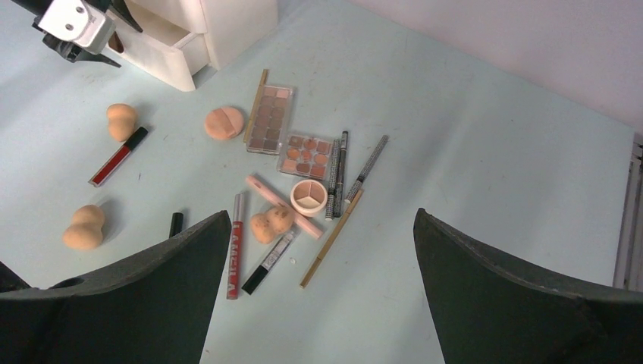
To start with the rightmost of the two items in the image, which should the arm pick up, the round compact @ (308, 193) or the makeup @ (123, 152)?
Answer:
The round compact.
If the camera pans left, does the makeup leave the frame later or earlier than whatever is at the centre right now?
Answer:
Later.
